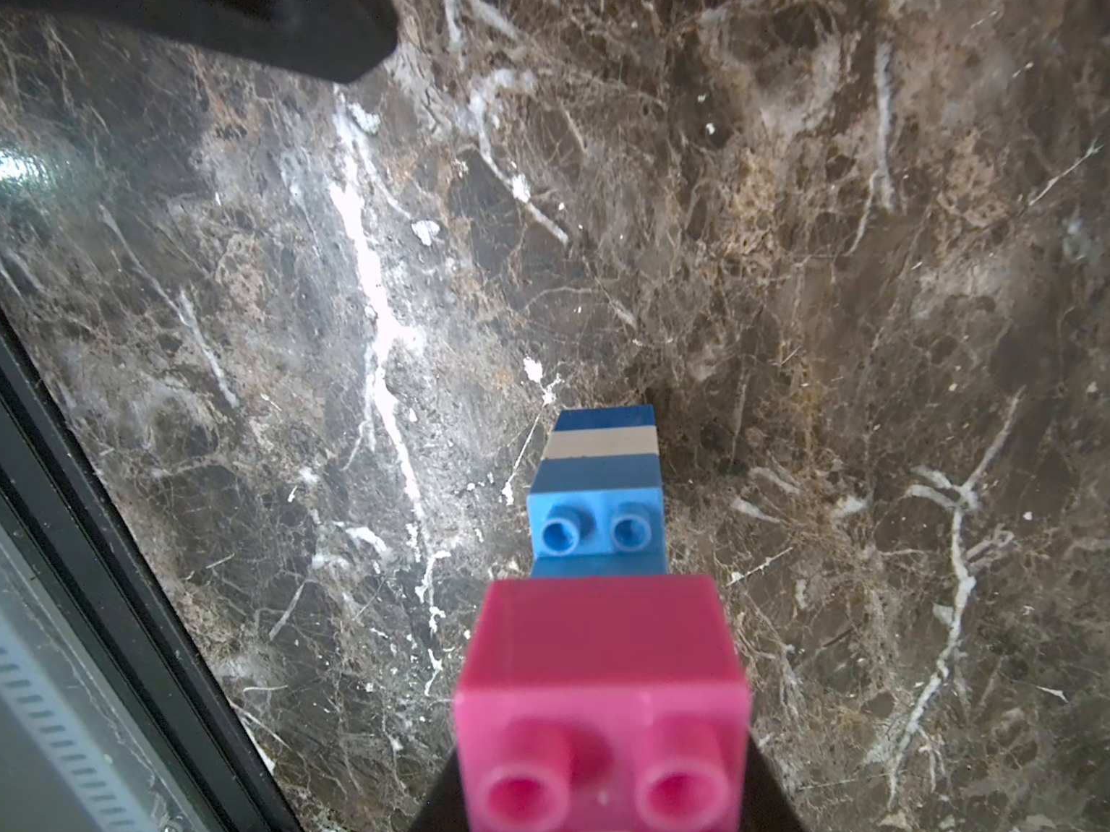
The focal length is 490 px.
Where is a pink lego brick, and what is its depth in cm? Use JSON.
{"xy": [604, 699], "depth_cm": 5.8}
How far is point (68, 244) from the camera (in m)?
0.20
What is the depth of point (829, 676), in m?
0.25
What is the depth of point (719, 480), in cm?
21.4
